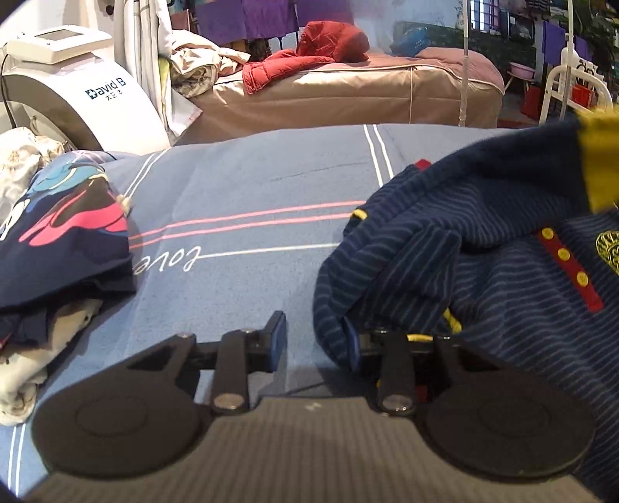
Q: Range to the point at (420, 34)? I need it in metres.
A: 1.153 metres
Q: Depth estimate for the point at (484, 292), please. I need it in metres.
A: 0.152 metres
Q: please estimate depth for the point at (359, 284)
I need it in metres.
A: 0.153 metres
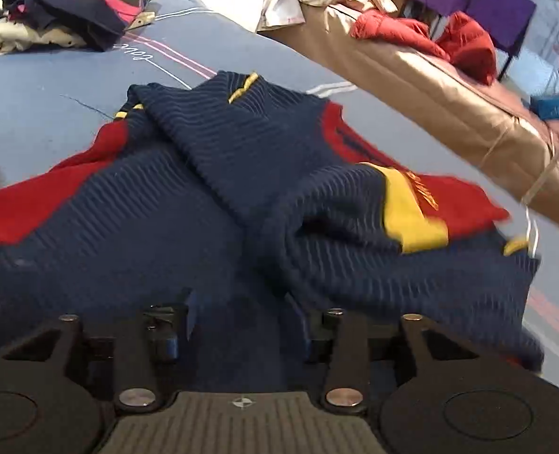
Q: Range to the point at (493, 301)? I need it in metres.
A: 0.182 metres
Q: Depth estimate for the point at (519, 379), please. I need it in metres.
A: 0.056 metres
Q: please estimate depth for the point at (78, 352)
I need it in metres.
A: 0.069 metres
